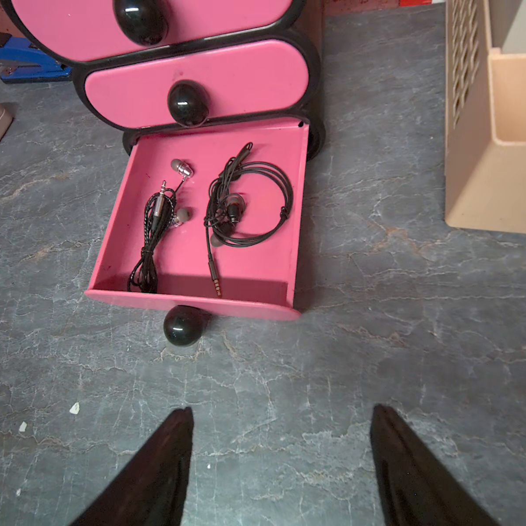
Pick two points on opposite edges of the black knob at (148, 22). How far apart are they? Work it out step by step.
Actual span ≈ 2.7 cm
Endpoints: (118, 22), (166, 22)
Apparent span = 166 − 118 = 48 px
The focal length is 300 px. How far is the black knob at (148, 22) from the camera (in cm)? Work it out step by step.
Distance = focal length × actual span ÷ apparent span = 300 × 2.7 ÷ 48 = 16.9 cm
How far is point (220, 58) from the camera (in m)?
0.205
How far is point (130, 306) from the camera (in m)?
0.265
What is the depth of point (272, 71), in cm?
21.1
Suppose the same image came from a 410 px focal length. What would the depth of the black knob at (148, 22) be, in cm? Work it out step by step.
Distance = focal length × actual span ÷ apparent span = 410 × 2.7 ÷ 48 = 23.1 cm
